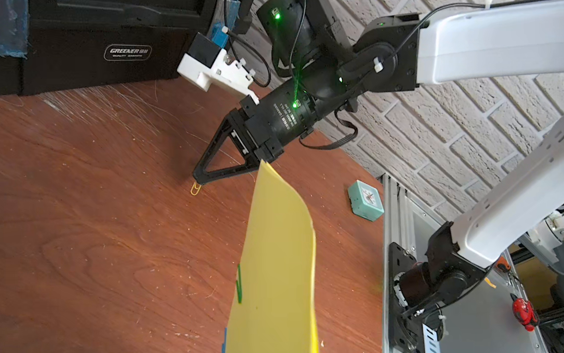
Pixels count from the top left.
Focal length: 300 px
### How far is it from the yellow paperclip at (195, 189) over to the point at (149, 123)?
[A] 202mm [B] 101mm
[B]

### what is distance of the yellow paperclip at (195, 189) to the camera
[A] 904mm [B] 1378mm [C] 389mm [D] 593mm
[C]

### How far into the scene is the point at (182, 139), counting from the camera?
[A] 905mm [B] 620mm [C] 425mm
[C]

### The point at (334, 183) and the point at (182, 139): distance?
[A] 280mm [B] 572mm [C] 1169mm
[A]

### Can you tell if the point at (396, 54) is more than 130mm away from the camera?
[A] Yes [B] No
[A]

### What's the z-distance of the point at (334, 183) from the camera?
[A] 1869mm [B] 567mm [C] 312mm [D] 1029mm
[B]

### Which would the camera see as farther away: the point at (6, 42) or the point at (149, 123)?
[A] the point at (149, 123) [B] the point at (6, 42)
[A]

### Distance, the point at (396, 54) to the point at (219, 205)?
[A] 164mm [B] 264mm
[B]

